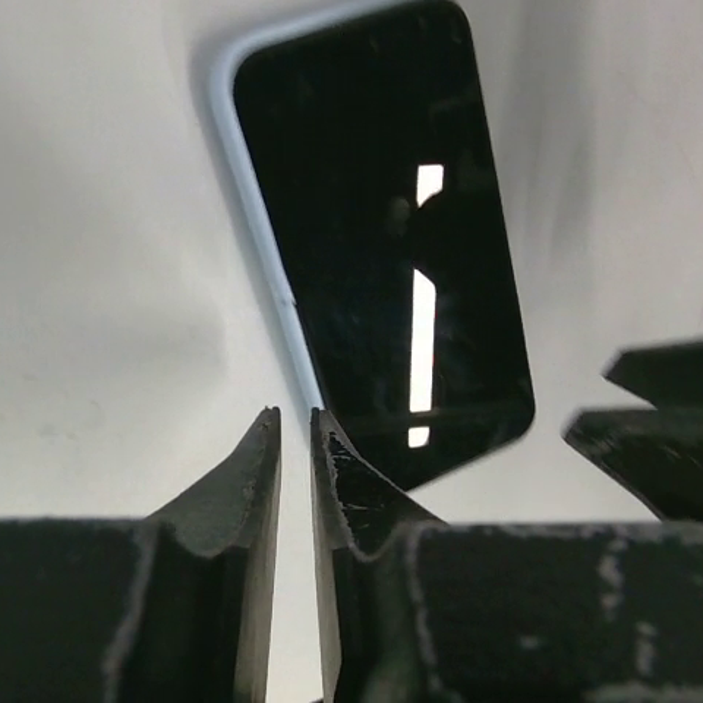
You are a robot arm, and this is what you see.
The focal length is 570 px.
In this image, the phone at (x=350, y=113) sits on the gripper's right.
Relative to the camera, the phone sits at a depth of 7 in.
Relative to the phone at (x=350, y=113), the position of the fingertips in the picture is lower.
